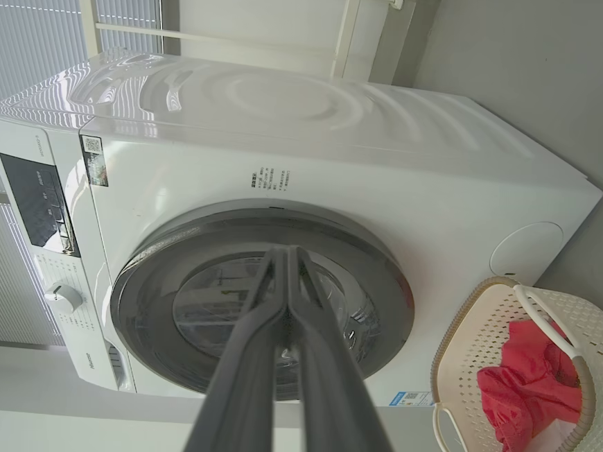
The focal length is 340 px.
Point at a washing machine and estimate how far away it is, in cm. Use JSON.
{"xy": [182, 161], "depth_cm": 41.5}
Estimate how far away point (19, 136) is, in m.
0.410
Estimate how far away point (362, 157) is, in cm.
42.2
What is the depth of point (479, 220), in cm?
45.2
